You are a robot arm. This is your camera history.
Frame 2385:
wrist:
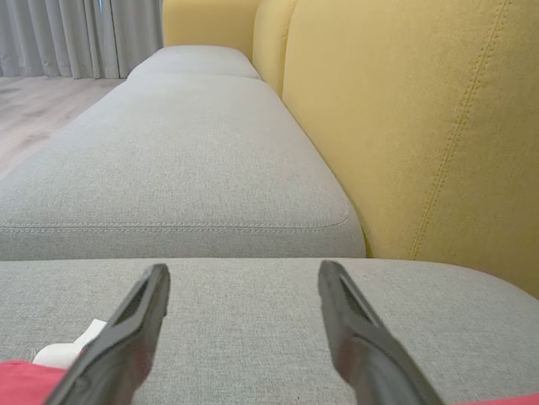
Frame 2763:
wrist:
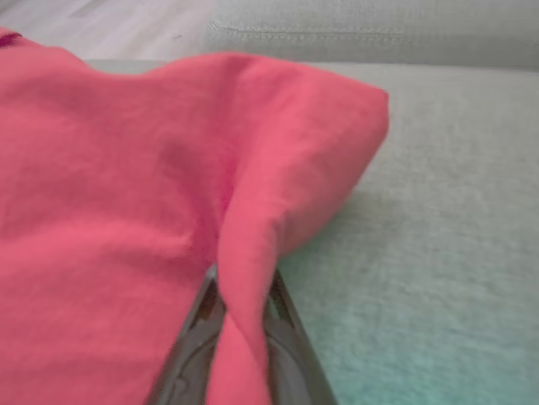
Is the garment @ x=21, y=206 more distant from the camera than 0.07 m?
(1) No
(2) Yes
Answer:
(2)
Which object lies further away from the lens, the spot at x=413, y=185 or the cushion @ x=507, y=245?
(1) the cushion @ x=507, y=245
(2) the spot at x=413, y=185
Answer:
(2)
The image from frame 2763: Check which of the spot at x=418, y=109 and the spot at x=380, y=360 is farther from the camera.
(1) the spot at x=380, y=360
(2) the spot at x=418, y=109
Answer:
(2)
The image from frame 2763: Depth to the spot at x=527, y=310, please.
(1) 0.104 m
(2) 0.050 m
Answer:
(1)
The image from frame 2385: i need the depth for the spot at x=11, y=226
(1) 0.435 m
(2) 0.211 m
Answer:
(1)
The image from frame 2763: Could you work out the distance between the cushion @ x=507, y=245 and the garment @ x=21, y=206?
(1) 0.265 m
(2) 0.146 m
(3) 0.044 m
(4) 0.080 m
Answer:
(2)
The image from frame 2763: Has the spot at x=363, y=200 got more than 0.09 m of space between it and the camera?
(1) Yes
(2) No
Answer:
(1)
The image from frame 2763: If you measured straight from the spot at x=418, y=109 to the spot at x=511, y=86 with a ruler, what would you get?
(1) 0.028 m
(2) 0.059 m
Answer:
(2)
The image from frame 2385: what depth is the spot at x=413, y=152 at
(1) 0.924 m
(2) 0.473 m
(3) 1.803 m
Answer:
(2)
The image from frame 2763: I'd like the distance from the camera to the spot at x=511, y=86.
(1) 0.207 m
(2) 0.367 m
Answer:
(1)
